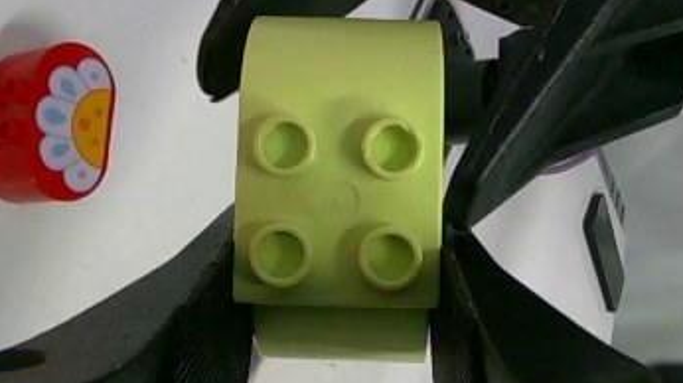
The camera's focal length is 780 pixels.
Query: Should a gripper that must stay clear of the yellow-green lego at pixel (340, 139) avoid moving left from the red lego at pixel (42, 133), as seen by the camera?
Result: no
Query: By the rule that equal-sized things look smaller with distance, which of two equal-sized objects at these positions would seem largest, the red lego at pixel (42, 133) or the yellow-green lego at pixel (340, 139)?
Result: the yellow-green lego
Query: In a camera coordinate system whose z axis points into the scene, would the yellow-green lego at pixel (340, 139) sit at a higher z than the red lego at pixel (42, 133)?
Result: no
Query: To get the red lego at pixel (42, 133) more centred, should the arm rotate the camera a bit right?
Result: no
